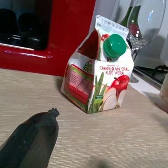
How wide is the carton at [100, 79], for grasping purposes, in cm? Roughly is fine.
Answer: Maybe 9 cm.
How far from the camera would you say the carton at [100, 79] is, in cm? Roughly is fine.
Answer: The camera is 22 cm from the carton at [100, 79].
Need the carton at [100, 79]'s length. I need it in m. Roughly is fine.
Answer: I'd say 0.12 m.
